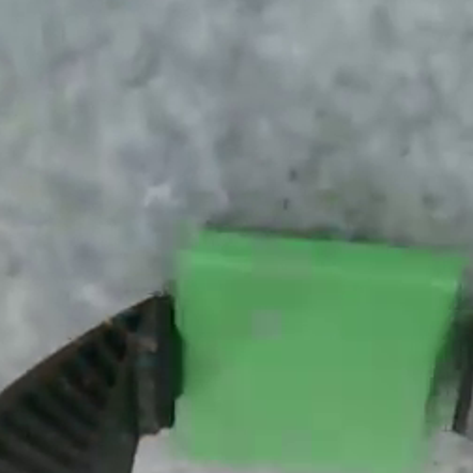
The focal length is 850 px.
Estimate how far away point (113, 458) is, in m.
0.102
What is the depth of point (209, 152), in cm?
11.9
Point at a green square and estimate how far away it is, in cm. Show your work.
Location: (316, 357)
Edge pixels: (181, 342), (448, 373)
Apparent span = sqrt((448 - 181)^2 + (373 - 342)^2) = 269 px
True span ≈ 4.0 cm
Depth = focal length * true span / apparent span = 850 * 4.0 / 269 = 12.6 cm
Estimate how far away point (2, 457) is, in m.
0.093
